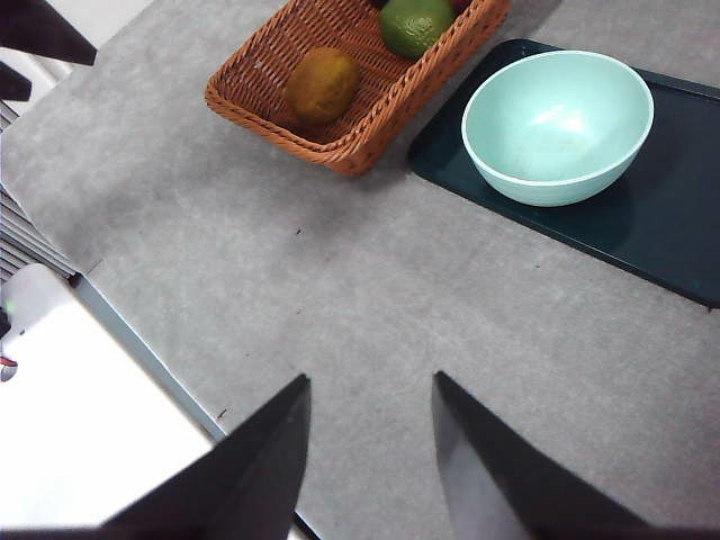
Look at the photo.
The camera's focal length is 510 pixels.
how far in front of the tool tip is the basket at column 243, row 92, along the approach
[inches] 16.4
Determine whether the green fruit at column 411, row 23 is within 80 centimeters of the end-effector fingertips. Yes
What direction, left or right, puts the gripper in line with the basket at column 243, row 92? left
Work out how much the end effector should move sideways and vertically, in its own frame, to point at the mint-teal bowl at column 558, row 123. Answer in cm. right by 14.4; up by 3.5
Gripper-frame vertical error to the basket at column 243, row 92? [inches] up by 2.1
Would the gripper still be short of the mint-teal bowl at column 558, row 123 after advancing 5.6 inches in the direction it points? Yes
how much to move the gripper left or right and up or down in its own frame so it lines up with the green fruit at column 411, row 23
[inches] right by 1.4; up by 4.3
